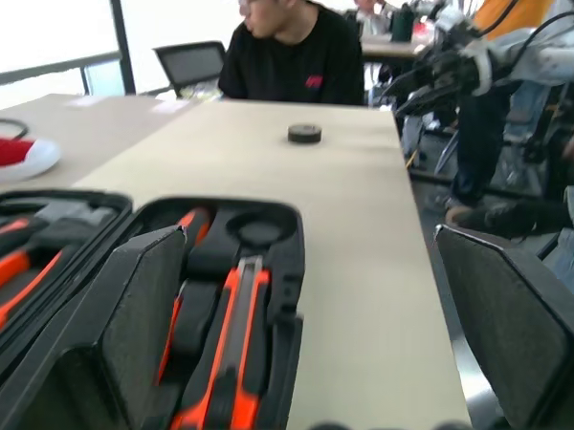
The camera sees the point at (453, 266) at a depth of 9.7cm.
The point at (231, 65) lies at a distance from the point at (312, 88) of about 24.4cm.
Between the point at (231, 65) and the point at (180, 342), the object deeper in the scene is the point at (231, 65).
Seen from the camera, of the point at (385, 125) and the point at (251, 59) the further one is the point at (251, 59).
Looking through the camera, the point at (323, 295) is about 27.5cm away.
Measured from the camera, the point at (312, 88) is 101.5cm away.
